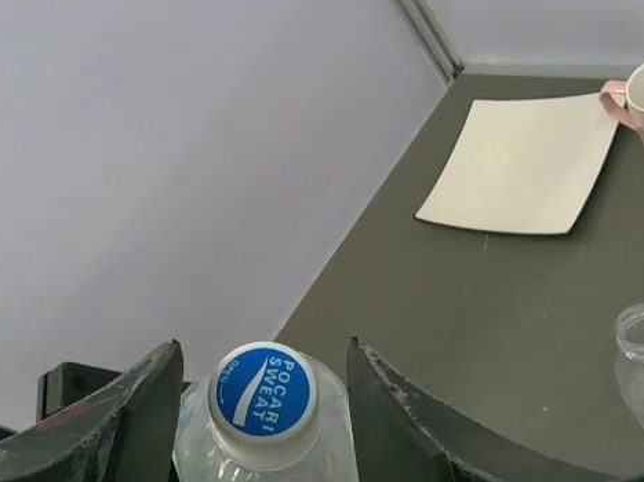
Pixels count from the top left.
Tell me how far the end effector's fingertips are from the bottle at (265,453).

3 centimetres

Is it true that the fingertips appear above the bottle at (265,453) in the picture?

yes

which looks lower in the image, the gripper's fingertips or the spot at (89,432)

the spot at (89,432)

